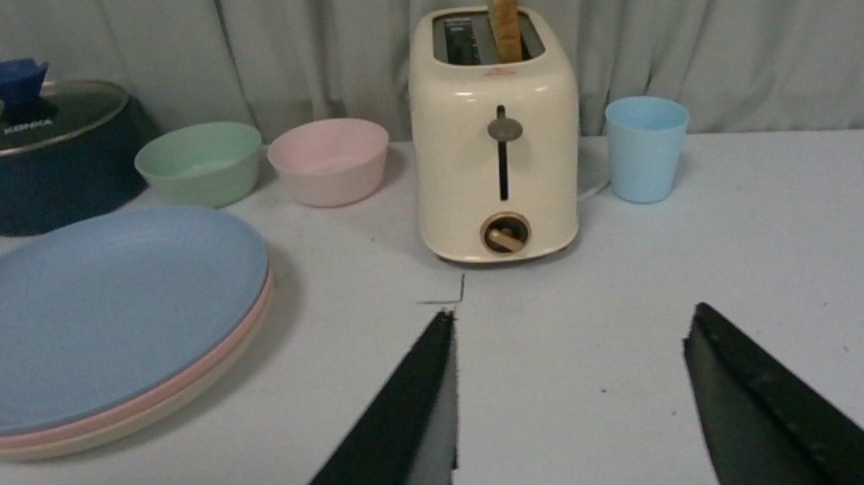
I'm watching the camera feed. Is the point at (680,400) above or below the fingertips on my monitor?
below
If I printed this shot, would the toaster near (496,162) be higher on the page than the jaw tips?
yes
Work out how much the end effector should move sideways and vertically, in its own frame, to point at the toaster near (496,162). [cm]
0.6 cm left / 15.6 cm down
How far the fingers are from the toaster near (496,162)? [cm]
37.0 cm
